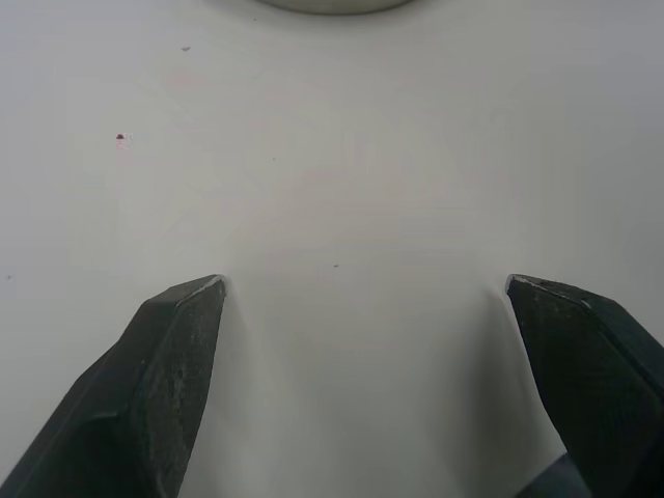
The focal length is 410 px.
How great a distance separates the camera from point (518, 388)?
9.9cm

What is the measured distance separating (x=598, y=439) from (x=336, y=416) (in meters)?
0.052

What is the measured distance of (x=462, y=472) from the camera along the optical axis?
0.299 feet

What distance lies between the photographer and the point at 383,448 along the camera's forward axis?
0.092 m

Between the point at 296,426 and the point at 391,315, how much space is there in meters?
0.035

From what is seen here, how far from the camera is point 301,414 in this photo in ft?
0.310

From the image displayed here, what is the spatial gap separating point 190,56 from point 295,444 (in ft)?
0.383

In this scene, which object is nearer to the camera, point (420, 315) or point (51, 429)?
point (51, 429)

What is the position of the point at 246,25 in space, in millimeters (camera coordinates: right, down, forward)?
(-28, -75, 134)

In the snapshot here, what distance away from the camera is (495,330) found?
0.340ft

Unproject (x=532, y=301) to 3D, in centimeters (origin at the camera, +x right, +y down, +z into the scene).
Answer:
(4.3, 1.1, 8.7)

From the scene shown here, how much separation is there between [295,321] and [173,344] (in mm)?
37

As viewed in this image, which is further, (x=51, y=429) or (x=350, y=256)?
(x=350, y=256)

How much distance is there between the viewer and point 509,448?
0.094 metres

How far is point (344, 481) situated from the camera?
9.0cm

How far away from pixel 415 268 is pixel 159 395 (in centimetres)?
6.9

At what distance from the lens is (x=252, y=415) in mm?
93

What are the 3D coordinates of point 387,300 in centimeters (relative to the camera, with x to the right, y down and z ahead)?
(1.4, 1.2, 10.5)

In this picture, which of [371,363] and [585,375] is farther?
[371,363]

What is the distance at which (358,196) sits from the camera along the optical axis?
114mm

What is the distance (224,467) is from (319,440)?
0.021 m
